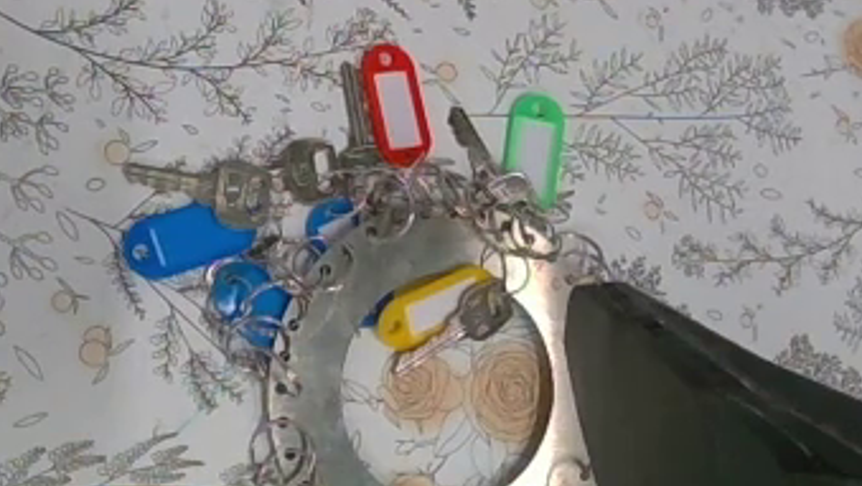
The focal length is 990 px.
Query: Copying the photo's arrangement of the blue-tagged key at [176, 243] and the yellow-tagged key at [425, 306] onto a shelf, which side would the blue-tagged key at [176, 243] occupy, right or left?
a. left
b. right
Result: a
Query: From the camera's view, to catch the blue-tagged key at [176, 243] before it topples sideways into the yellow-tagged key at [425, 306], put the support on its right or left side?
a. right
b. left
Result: a
